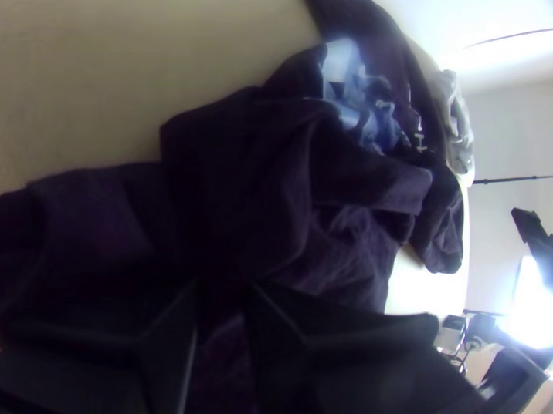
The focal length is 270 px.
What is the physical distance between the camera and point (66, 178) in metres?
0.100

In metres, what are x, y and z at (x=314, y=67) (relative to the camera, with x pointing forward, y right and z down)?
(0.183, 0.034, -0.105)

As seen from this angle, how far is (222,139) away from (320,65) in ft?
0.375

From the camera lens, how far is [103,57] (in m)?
0.114

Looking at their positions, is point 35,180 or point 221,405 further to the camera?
point 221,405

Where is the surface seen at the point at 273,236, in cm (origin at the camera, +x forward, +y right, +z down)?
(12.6, -0.1, 1.4)

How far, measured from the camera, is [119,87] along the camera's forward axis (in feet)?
0.397

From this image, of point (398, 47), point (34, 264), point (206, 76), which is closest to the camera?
point (34, 264)

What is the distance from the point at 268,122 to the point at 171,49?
0.083 meters

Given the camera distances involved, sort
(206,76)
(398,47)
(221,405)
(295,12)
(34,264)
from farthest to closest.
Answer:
1. (398,47)
2. (295,12)
3. (206,76)
4. (221,405)
5. (34,264)

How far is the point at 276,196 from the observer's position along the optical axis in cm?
12.8

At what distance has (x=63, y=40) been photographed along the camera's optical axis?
0.096 metres

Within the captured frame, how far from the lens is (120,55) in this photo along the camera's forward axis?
0.393 feet

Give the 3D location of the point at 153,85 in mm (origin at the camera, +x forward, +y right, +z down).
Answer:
(134, -70, -74)

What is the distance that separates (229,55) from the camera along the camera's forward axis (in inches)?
6.60

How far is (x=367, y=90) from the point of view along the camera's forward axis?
0.792 ft

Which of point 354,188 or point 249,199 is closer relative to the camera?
point 249,199

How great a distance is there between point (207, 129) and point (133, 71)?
6.1 cm

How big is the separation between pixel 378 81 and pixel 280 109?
18.0 cm

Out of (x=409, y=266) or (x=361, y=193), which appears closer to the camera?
(x=361, y=193)

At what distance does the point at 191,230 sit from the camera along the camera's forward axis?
0.126 m

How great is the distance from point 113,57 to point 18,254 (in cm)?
12.4

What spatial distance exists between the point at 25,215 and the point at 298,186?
0.457 feet
